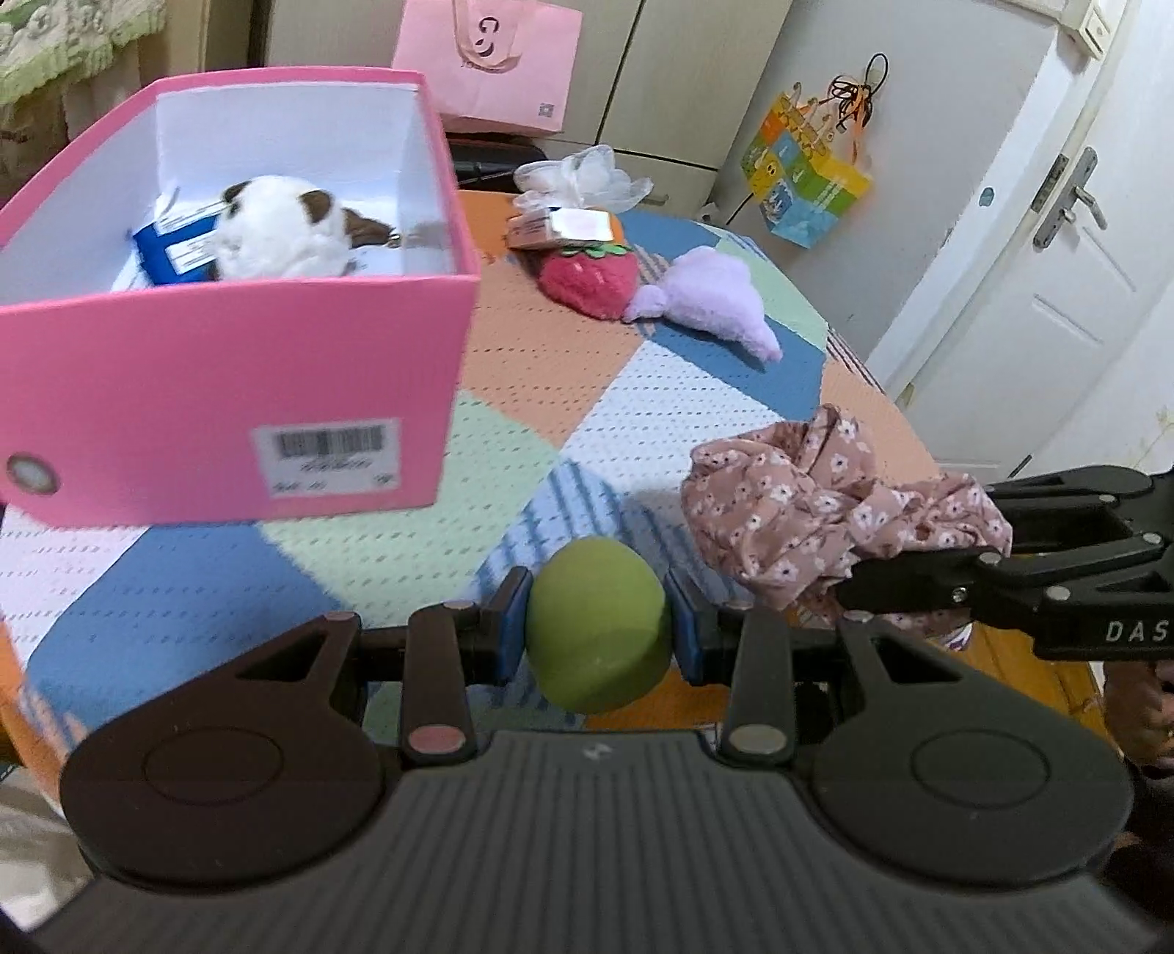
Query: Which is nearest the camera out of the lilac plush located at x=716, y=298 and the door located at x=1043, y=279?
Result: lilac plush
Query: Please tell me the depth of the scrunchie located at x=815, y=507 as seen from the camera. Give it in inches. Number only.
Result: 5.8
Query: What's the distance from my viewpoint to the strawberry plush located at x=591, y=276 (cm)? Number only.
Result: 32.9
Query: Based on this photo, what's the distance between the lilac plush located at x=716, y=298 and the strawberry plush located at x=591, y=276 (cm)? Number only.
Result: 8.5
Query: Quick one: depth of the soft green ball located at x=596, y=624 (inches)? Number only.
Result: 4.8
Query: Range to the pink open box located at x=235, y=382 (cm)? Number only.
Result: 13.6
